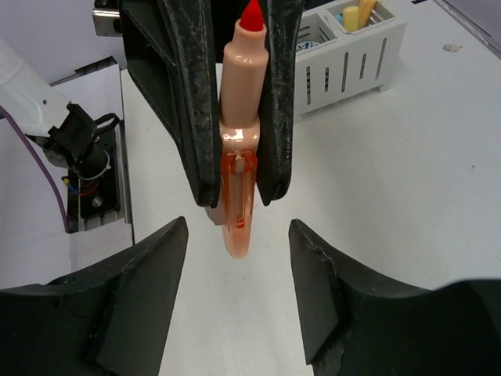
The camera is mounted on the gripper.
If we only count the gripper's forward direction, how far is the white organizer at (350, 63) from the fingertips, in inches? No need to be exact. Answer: 15in
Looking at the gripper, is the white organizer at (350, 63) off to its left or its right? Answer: Right
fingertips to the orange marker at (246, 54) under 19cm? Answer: Yes
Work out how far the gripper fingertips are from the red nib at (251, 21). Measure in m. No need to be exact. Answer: 0.10m
